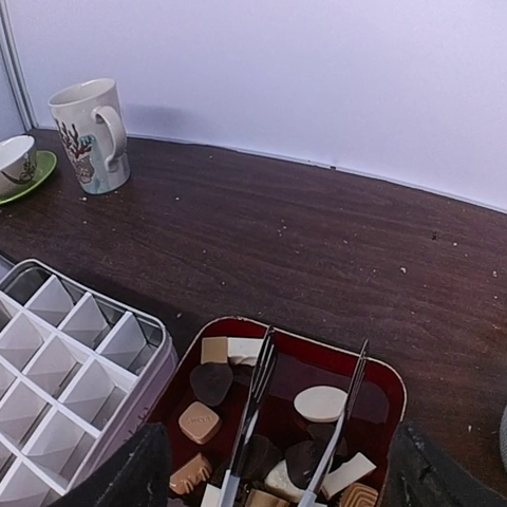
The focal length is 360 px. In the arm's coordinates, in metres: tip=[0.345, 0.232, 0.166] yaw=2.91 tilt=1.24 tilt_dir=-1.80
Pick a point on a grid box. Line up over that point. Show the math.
Grid box: pixel (44, 359)
Spot straight below the gripper: (280, 504)
Gap right in the picture ≈ -0.174 m
Gap up in the picture ≈ 0.079 m
Picture right, in the arm's axes = (cos(yaw), sin(yaw)) = (cos(2.91), sin(2.91)) = (-0.973, 0.230)
Picture up, in the arm's axes = (-sin(yaw), cos(yaw)) = (-0.230, -0.973)
Move = gap right * picture right + gap up * picture up = -0.174 * (-0.973, 0.230) + 0.079 * (-0.230, -0.973) = (0.151, -0.117) m
New position = tip + move = (0.345, 0.232) + (0.151, -0.117) = (0.496, 0.115) m
Distance to move = sqrt(0.151^2 + (-0.117)^2) = 0.191 m
Lined up before the move (within 0.02 m)? 0.191 >= 0.02, so no
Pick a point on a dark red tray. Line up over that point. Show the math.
Dark red tray: pixel (394, 393)
Spot straight below the gripper: (280, 504)
Gap right in the picture ≈ 0.088 m
Gap up in the picture ≈ 0.077 m
Picture right, in the arm's axes = (cos(yaw), sin(yaw)) = (cos(2.91), sin(2.91)) = (-0.973, 0.230)
Picture up, in the arm's axes = (-sin(yaw), cos(yaw)) = (-0.230, -0.973)
Move = gap right * picture right + gap up * picture up = 0.088 * (-0.973, 0.230) + 0.077 * (-0.230, -0.973) = (-0.103, -0.055) m
New position = tip + move = (0.345, 0.232) + (-0.103, -0.055) = (0.242, 0.177) m
Distance to move = sqrt((-0.103)^2 + (-0.055)^2) = 0.117 m
Lined up before the move (within 0.02 m)? 0.117 >= 0.02, so no
